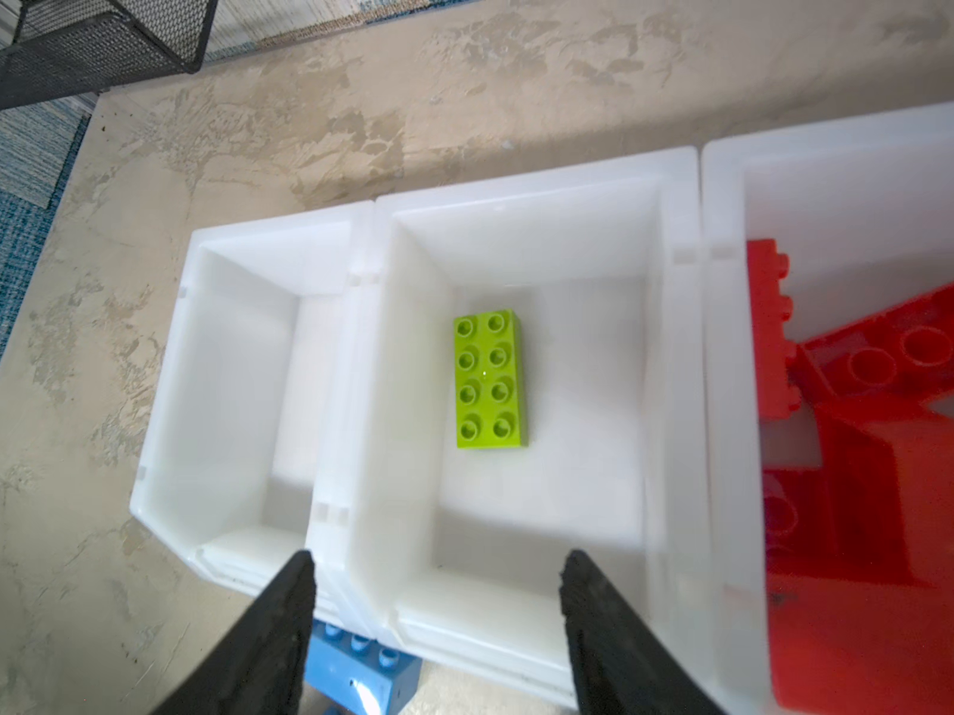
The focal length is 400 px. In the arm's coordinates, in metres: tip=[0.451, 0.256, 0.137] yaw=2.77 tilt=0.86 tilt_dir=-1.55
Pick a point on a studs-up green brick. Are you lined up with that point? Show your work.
Studs-up green brick: at (487, 333)
Going straight down, the gripper lands at: (528, 534)
Gap right in the picture ≈ -0.009 m
Gap up in the picture ≈ 0.089 m
Picture right, in the arm's axes = (cos(yaw), sin(yaw)) = (cos(2.77), sin(2.77)) = (-0.932, 0.363)
Picture up, in the arm's axes = (-sin(yaw), cos(yaw)) = (-0.363, -0.932)
Move = gap right × picture right + gap up × picture up = -0.009 × (-0.932, 0.363) + 0.089 × (-0.363, -0.932) = (-0.024, -0.086) m
Goal = tip + move = (0.451, 0.256) + (-0.024, -0.086) = (0.427, 0.170) m
Distance to move = √((-0.024)² + (-0.086)²) = 0.089 m
Lined up (within 0.02 m)? 0.089 ≥ 0.02, so no
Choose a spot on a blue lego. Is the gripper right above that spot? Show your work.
Blue lego: at (368, 676)
Going straight down, the gripper lands at: (528, 534)
Gap right in the picture ≈ -0.072 m
Gap up in the picture ≈ -0.055 m
Picture right, in the arm's axes = (cos(yaw), sin(yaw)) = (cos(2.77), sin(2.77)) = (-0.932, 0.363)
Picture up, in the arm's axes = (-sin(yaw), cos(yaw)) = (-0.363, -0.932)
Move = gap right × picture right + gap up × picture up = -0.072 × (-0.932, 0.363) + (-0.055) × (-0.363, -0.932) = (0.087, 0.025) m
Goal = tip + move = (0.451, 0.256) + (0.087, 0.025) = (0.538, 0.281) m
Distance to move = √(0.087² + 0.025²) = 0.091 m
Lined up (within 0.02 m)? 0.091 ≥ 0.02, so no
